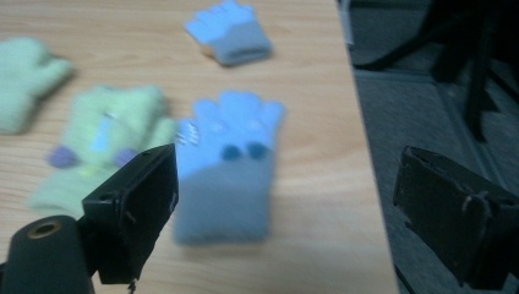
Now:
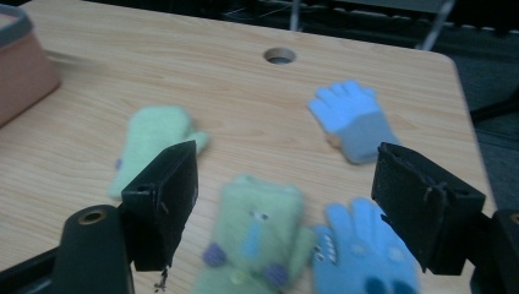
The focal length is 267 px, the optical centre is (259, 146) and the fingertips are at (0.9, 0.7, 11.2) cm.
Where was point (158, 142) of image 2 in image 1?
[6, 75]
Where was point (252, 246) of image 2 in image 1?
[105, 142]
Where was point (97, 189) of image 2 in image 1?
out of view
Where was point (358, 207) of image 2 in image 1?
[224, 98]
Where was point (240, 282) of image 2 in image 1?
[90, 174]
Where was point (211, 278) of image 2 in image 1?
[58, 177]
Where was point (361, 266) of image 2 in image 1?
[221, 140]
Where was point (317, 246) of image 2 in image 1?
[179, 134]
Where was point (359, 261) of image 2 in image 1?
[219, 137]
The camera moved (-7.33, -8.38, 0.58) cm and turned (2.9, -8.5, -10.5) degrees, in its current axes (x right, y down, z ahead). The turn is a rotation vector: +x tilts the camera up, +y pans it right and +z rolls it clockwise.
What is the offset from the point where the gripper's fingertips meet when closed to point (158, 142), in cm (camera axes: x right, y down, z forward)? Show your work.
Match in image 1: (6, 75)
Lens distortion: small
Corrected for the turn = (6, 75) rotated by (-2.9, 8.5, 10.5) degrees = (88, 60)
Shift in y = 60 - 142 = -82 px
Pixels from centre = 60 - 146 = -86 px
Depth = (focal length × move down - pixels from centre × move ahead) / shift = (267 × (-8.38) - (-86) × 0.58) / (-82) = (-2237.46 - (-49.88)) / (-82) = -2187.58 / (-82) = 26.7 cm
Right of the camera = (x - centre x) × depth / focal length = (158 - 259) × 26.7 / 267 = -10.1 cm
Down from the camera = (y - centre y) × depth / focal length = (142 - 146) × 26.7 / 267 = -0.4 cm
Offset = (right, down, depth) - fingertips = (-10.1, -0.4, 26.7) - (0.9, 0.7, 11.2) = (-11.0, -1.1, 15.5) cm
Between the fingers? no
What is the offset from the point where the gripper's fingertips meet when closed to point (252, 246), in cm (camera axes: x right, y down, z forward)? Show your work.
Match in image 1: (105, 142)
Lens distortion: small
Corrected for the turn = (105, 142) rotated by (-2.9, 8.5, 10.5) degrees = (156, 133)
Shift in y = 133 - 246 = -113 px
Pixels from centre = 133 - 146 = -13 px
Depth = (focal length × move down - pixels from centre × move ahead) / shift = (267 × (-8.38) - (-13) × 0.58) / (-113) = (-2237.46 - (-7.54)) / (-113) = -2229.92 / (-113) = 19.7 cm
Right of the camera = (x - centre x) × depth / focal length = (252 - 259) × 19.7 / 267 = -0.5 cm
Down from the camera = (y - centre y) × depth / focal length = (246 - 146) × 19.7 / 267 = 7.4 cm
Offset = (right, down, depth) - fingertips = (-0.5, 7.4, 19.7) - (0.9, 0.7, 11.2) = (-1.4, 6.7, 8.5) cm
Between the fingers? no
